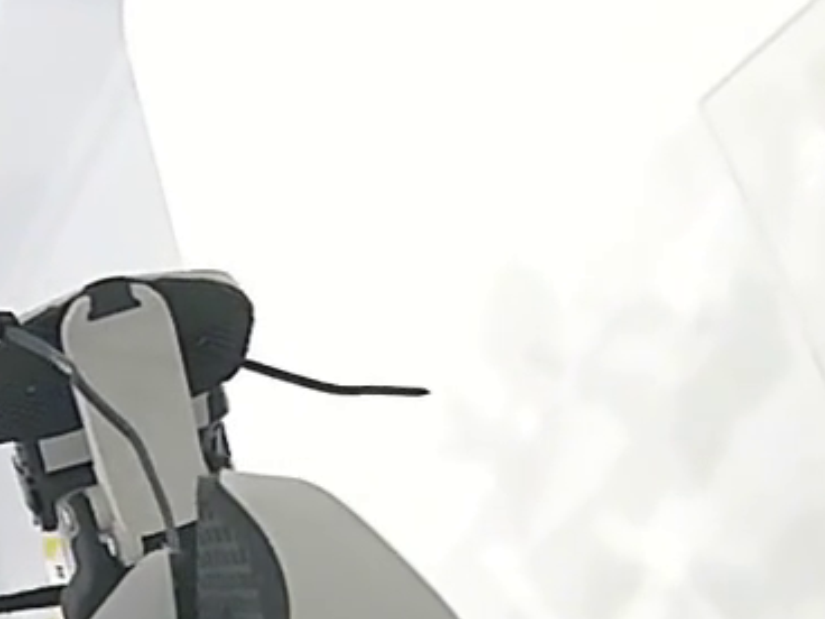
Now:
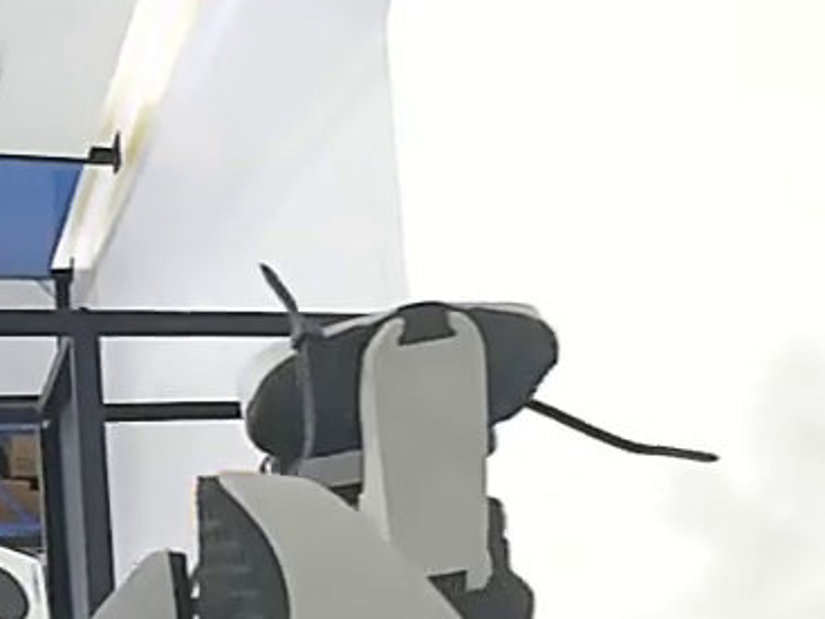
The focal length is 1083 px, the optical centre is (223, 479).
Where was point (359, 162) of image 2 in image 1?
[154, 158]
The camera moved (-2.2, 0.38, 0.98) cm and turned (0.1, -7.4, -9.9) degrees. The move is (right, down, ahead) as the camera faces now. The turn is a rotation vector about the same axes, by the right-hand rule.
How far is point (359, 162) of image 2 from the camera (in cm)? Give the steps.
Same point in image 1: (154, 158)
Lens distortion: small
With the camera's turn undone = (154, 158) rotated by (-0.1, 7.4, 9.9) degrees = (350, 164)
Parallax in x = 350 - 359 = -9 px, too small to triangulate
Depth ≈ 218.6 cm
